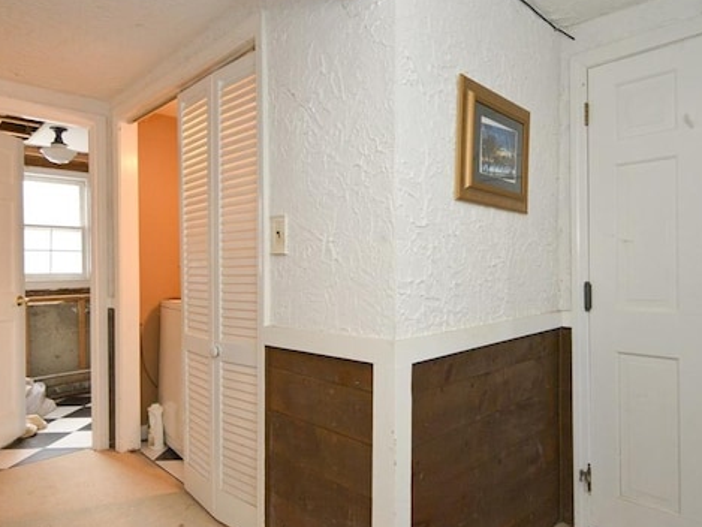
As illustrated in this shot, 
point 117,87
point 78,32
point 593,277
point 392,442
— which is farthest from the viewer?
point 117,87

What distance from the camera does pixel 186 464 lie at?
7.74ft

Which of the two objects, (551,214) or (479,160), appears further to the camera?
(551,214)

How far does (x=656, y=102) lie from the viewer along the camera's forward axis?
1650 millimetres

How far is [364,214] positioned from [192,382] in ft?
4.77

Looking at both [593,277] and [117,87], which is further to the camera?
[117,87]

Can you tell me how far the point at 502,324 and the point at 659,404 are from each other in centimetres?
73

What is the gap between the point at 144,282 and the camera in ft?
10.4

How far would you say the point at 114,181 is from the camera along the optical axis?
2.92m

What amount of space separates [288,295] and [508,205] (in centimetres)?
85

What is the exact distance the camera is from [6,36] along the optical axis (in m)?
2.23

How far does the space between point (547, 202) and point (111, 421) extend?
287 centimetres

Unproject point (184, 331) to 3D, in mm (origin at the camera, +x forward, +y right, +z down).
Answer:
(2358, -814, 342)

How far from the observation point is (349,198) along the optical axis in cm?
139

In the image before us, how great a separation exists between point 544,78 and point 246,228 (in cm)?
135

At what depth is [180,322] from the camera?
280cm

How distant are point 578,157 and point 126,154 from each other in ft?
8.33

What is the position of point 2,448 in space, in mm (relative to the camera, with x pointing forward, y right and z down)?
(3055, -2157, 1159)

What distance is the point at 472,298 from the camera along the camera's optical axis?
1.48 meters

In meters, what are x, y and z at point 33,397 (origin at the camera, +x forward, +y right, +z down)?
(3.66, -2.36, 1.01)

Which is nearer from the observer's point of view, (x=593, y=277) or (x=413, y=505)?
(x=413, y=505)

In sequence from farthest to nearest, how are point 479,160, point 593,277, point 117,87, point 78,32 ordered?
point 117,87 → point 78,32 → point 593,277 → point 479,160

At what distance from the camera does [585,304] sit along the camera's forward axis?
72.0 inches
